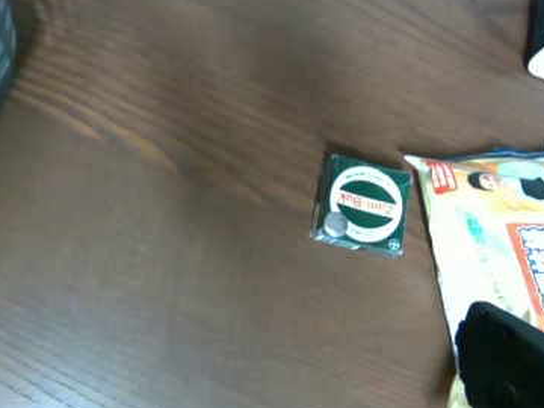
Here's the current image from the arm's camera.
Depth reading at the green packet? I need it in cm. No need to be exact. Number only.
36
How much jaw opening does the green packet require? I need it in cm. No need to be exact. Number only.
6
